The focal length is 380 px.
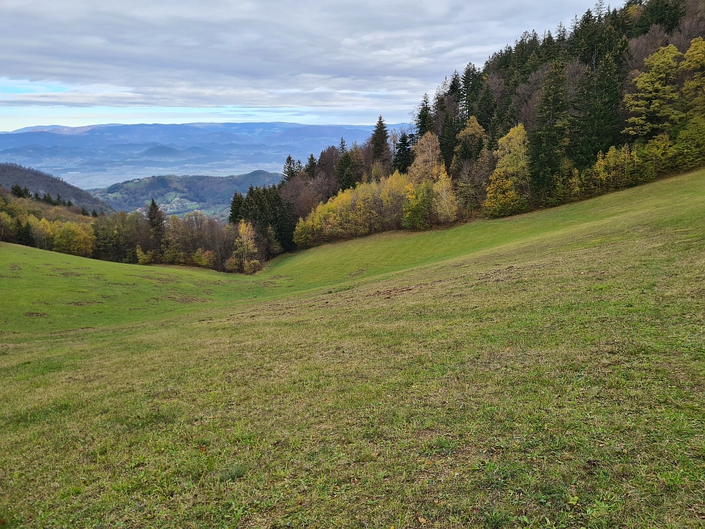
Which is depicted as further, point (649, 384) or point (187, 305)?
point (187, 305)

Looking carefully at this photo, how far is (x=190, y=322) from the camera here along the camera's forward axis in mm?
25422

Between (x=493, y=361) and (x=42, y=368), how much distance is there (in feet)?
59.3

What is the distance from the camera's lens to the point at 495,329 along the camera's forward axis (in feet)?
41.3

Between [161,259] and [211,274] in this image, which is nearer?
[211,274]

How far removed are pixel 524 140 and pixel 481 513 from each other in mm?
64512

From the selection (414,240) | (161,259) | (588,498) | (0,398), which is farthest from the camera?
(161,259)

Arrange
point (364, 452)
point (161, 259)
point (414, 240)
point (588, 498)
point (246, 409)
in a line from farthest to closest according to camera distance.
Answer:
point (161, 259) > point (414, 240) > point (246, 409) > point (364, 452) > point (588, 498)

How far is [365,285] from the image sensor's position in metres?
31.2

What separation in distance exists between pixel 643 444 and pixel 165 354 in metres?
16.3

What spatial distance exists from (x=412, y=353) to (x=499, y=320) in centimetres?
371

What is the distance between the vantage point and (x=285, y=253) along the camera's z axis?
79.0 m

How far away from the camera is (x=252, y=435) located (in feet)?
26.9

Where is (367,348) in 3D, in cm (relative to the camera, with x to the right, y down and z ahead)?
(52, 292, 1303)

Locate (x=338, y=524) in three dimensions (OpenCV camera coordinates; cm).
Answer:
(-20, 372, 539)

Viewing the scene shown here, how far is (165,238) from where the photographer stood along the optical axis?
252 feet

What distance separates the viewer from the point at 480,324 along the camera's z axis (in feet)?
44.0

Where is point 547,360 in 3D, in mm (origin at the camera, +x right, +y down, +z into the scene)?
(4990, 2463, 9633)

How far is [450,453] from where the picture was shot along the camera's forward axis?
21.6ft

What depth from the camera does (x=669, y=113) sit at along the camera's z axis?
50.1 metres

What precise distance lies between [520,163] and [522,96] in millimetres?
25360

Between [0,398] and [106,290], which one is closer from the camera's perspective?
[0,398]

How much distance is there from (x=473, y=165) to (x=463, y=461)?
6646 cm
